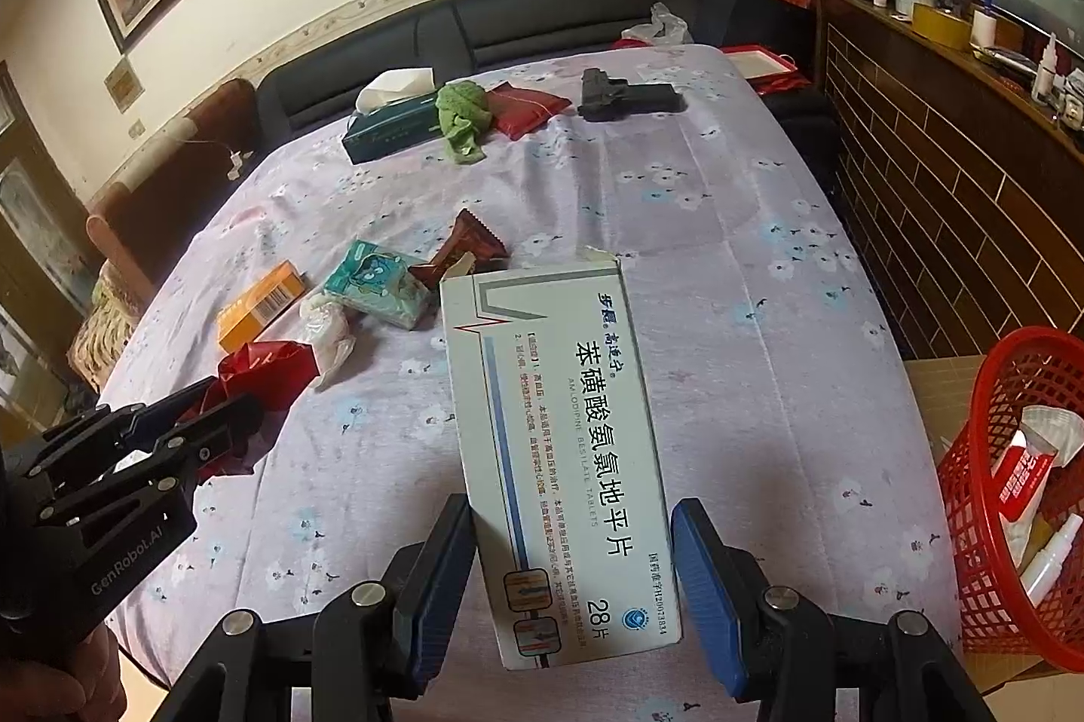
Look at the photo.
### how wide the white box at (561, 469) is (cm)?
4.9 cm wide.

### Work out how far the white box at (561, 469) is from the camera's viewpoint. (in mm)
113 mm.

